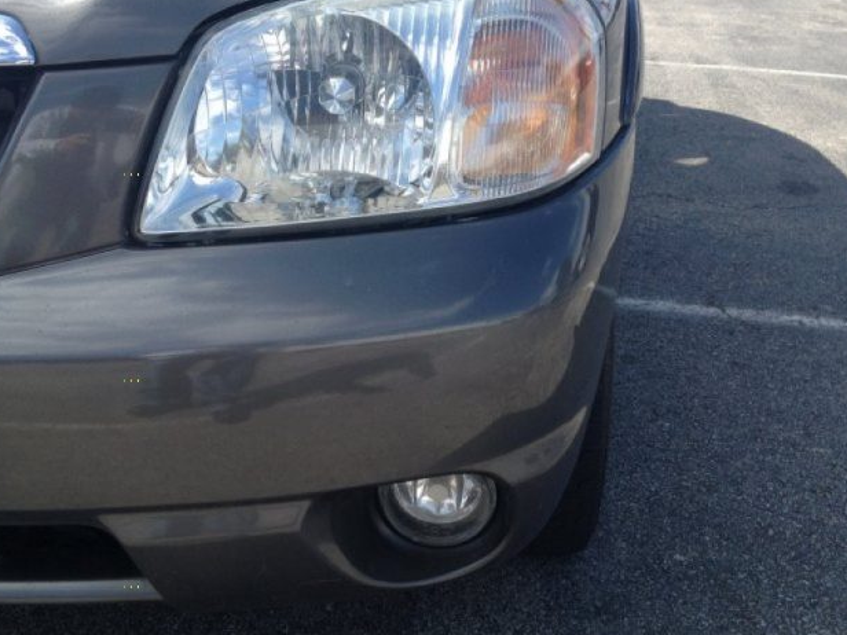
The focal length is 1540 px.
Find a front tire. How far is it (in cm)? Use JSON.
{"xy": [585, 474], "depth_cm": 172.7}
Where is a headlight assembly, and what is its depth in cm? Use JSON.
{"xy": [382, 102], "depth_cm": 139.9}
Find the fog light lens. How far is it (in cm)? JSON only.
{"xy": [440, 507], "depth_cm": 150.7}
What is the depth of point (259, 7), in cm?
137.3
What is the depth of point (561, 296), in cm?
139.7
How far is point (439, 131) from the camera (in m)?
1.403
